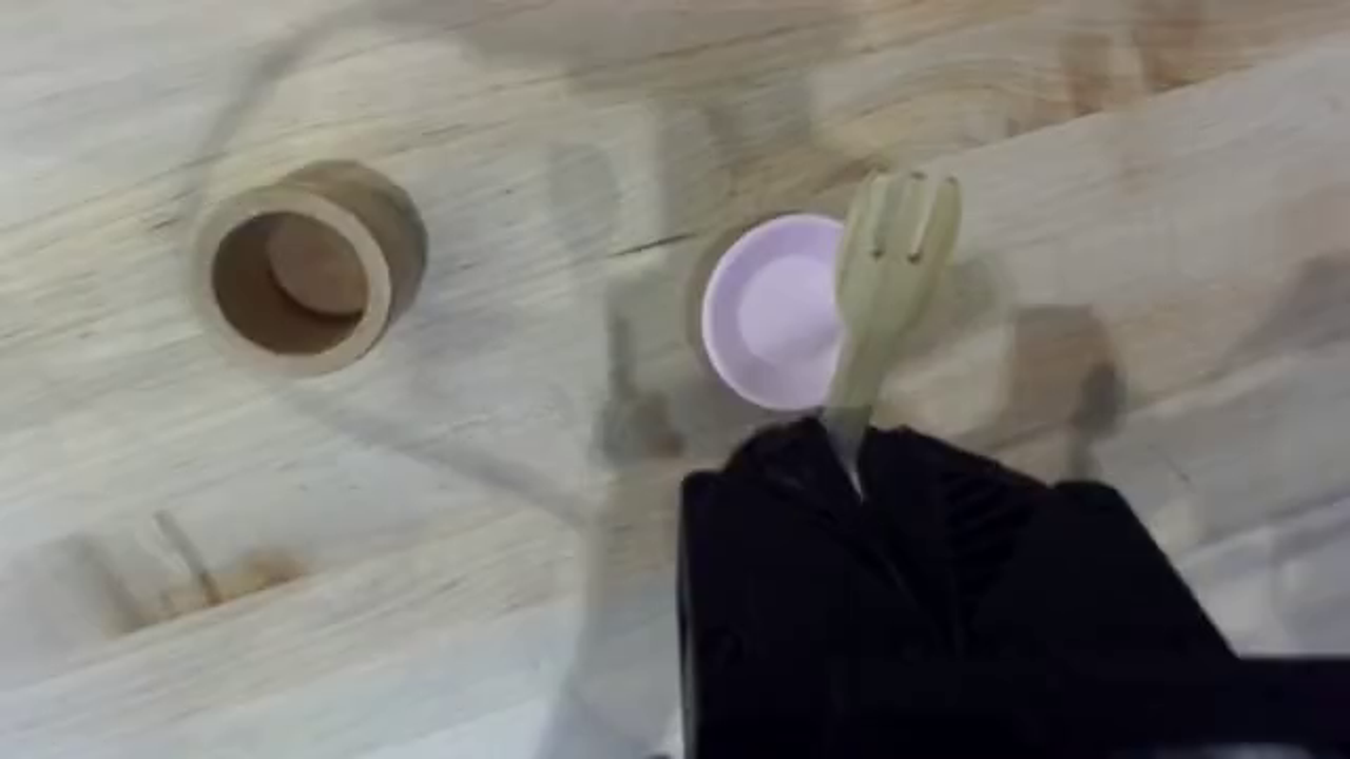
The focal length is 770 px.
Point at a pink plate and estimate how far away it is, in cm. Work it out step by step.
Pixel: (770, 315)
Edges: (770, 407), (773, 220)
Apparent size = sqrt((773 - 770)^2 + (407 - 220)^2) = 187 px
Actual size: about 7.5 cm
Distance from the camera = focal length * actual size / apparent size = 770 * 7.5 / 187 = 30.9 cm
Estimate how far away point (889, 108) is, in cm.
30.3
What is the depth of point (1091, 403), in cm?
35.4
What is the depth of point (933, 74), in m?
0.302
